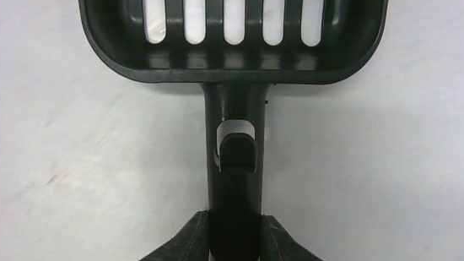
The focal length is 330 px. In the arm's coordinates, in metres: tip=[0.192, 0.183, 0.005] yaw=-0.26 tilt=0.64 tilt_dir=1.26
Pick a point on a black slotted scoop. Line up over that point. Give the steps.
Black slotted scoop: at (234, 61)
Where the gripper would land: (235, 222)
Error right in the picture ≈ -0.001 m
Error up in the picture ≈ 0.067 m
Picture right, in the arm's axes = (cos(yaw), sin(yaw)) = (cos(-0.26), sin(-0.26)) = (0.966, -0.257)
Picture up, in the arm's axes = (-sin(yaw), cos(yaw)) = (0.257, 0.966)
Move = error right × picture right + error up × picture up = -0.001 × (0.966, -0.257) + 0.067 × (0.257, 0.966) = (0.016, 0.065) m
New position = tip + move = (0.192, 0.183) + (0.016, 0.065) = (0.208, 0.248) m
Distance to move = √(0.016² + 0.065²) = 0.067 m
Lined up already (within 0.02 m)? 0.067 ≥ 0.02, so no
